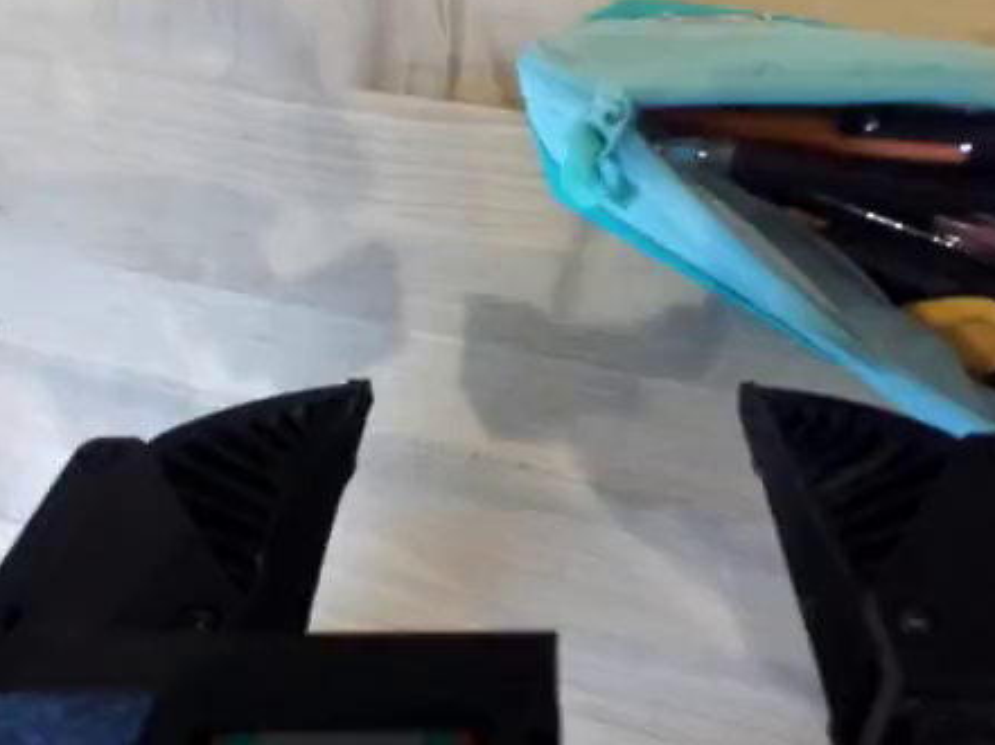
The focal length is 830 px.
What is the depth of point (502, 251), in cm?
32.4
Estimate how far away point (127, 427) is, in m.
0.382
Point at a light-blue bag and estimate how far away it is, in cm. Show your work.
Location: (806, 272)
Endpoints: (844, 370), (962, 43)
Size in pixels = √((962 − 844)² + (370 − 43)²) = 348 px
Physical size ≈ 8.7 cm
Depth = focal length × physical size ÷ size in pixels = 830 × 8.7 ÷ 348 = 20.7 cm
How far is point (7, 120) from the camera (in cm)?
37.4
